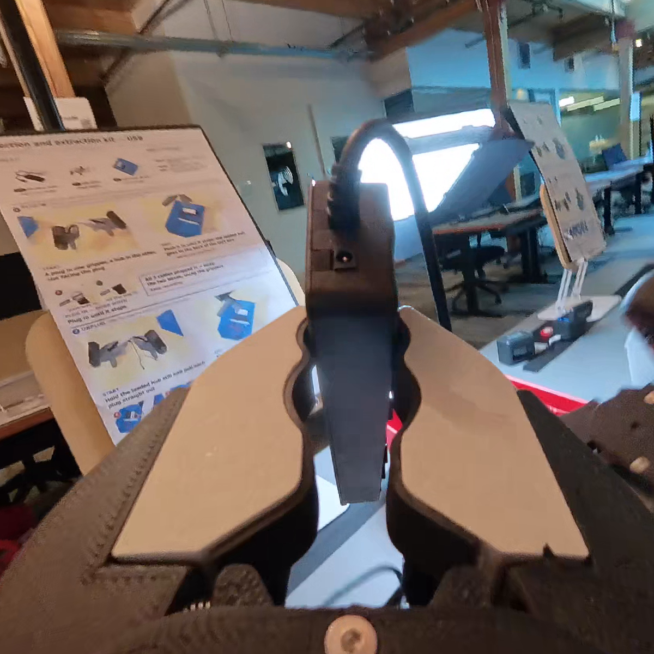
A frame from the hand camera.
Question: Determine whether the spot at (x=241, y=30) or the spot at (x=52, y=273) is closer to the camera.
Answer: The spot at (x=52, y=273)

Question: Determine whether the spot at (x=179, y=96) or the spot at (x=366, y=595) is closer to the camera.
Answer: The spot at (x=366, y=595)

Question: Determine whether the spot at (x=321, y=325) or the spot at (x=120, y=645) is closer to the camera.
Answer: The spot at (x=120, y=645)

